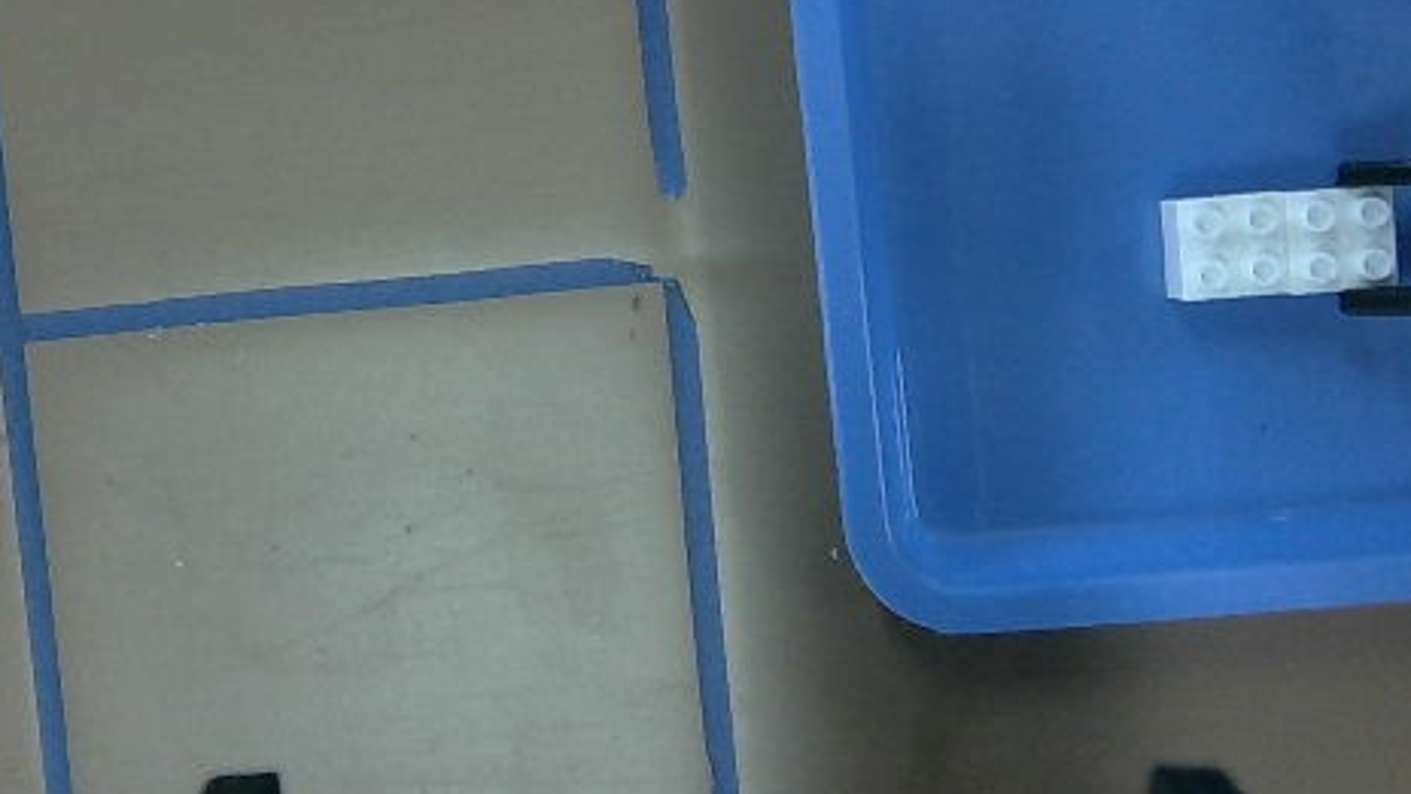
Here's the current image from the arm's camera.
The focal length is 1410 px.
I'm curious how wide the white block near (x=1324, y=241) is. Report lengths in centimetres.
3.2 centimetres wide.
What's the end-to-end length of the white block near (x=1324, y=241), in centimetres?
It's about 6.8 centimetres long.
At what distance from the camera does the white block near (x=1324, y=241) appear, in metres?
That's 0.434 metres.
